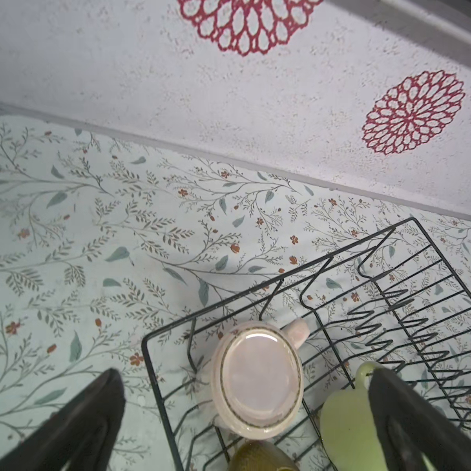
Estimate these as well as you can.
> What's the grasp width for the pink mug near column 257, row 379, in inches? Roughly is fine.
3 in wide.
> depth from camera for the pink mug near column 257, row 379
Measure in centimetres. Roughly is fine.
Estimated at 22 cm.
